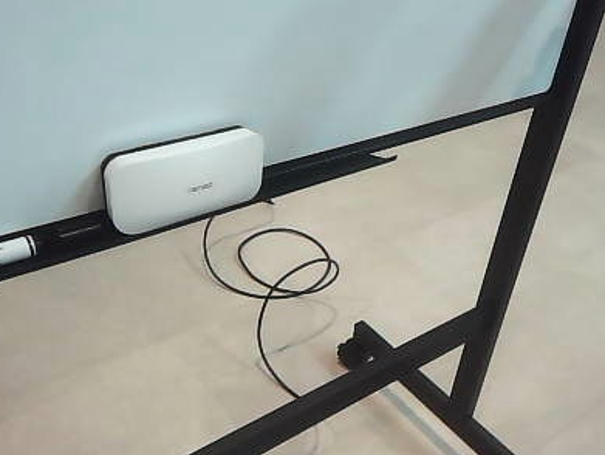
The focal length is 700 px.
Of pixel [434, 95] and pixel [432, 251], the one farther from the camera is pixel [432, 251].
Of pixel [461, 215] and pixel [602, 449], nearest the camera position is pixel [602, 449].
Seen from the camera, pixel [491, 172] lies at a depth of 2.09 meters.
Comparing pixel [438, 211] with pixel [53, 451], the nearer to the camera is pixel [53, 451].
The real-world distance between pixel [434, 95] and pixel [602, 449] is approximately 0.85 meters.
